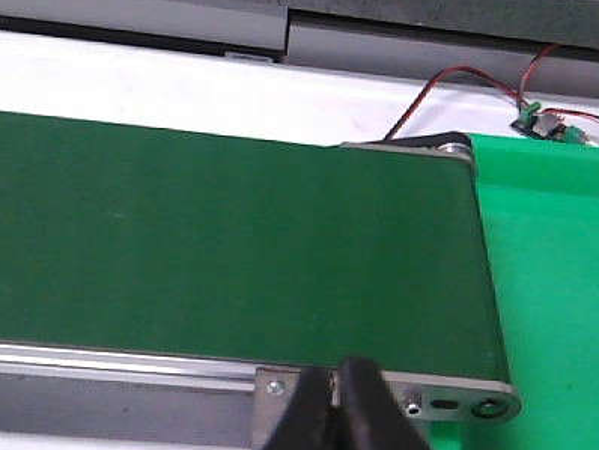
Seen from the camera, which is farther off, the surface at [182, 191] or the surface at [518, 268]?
surface at [518, 268]
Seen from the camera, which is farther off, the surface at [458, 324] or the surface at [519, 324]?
surface at [519, 324]
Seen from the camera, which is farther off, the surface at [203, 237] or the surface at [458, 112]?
surface at [458, 112]
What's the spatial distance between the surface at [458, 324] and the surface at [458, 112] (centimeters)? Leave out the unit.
27.3
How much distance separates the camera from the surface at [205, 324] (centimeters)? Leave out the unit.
32.0
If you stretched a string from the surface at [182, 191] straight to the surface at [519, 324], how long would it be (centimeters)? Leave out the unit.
20.2
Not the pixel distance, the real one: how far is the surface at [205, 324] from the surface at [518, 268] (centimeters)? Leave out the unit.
21.7
